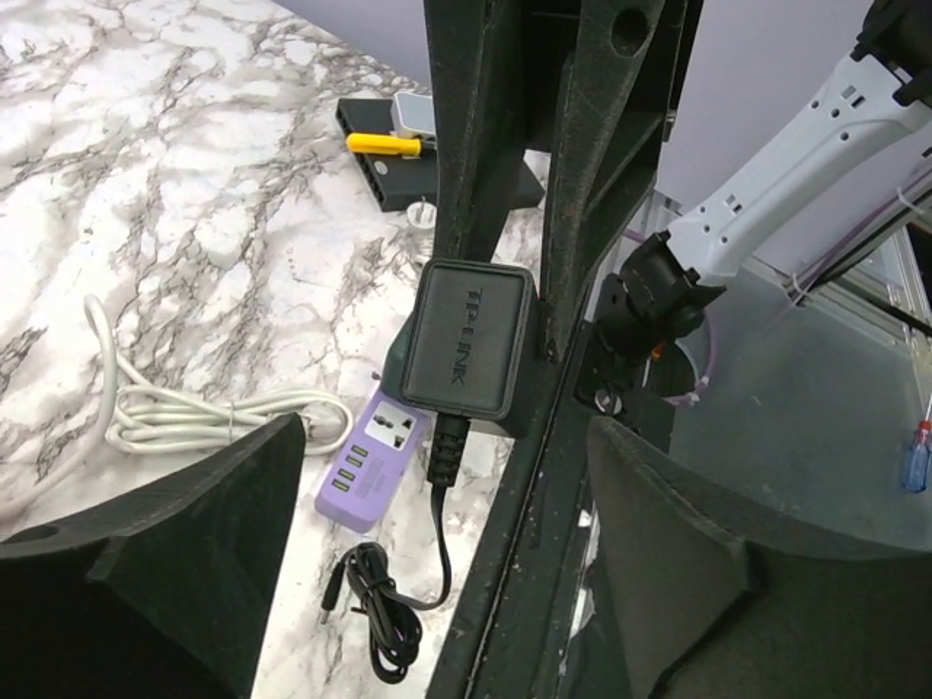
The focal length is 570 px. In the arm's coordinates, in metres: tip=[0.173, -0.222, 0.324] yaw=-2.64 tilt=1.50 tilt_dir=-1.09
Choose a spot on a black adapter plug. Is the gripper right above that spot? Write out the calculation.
Black adapter plug: pixel (474, 321)
Spot straight below the gripper: (445, 428)
Error right in the image: about -0.004 m
Error up in the image: about 0.007 m
Image right, in the arm's axes = (cos(yaw), sin(yaw)) = (cos(-2.64), sin(-2.64)) = (-0.877, -0.481)
Image up, in the arm's axes = (-sin(yaw), cos(yaw)) = (0.481, -0.877)
Move = error right * image right + error up * image up = -0.004 * (-0.877, -0.481) + 0.007 * (0.481, -0.877) = (0.007, -0.004) m
Target = tip + move = (0.173, -0.222) + (0.007, -0.004) = (0.180, -0.226) m
Length of the move = sqrt(0.007^2 + (-0.004)^2) = 0.008 m
Lined up (within 0.02 m)? 0.008 < 0.02, so yes
